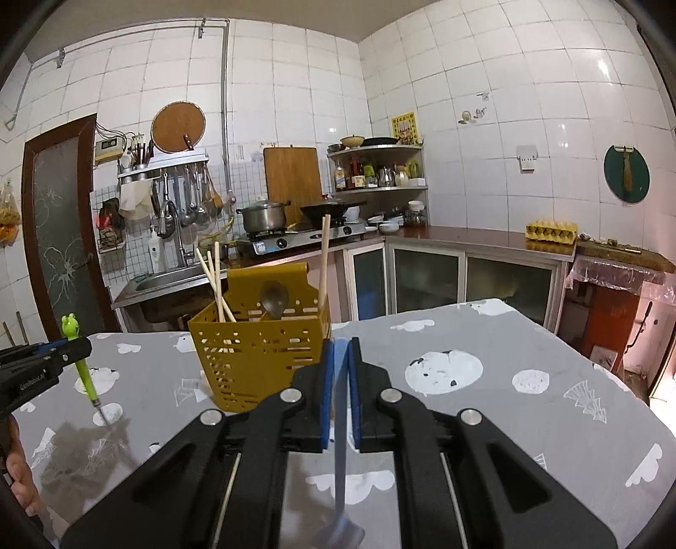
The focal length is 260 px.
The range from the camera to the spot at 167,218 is 47 inches.
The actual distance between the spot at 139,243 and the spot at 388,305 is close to 65 inches.
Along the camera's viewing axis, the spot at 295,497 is 6 inches out.
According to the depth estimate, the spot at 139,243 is 48 inches from the camera.
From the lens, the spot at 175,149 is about 48 inches away.
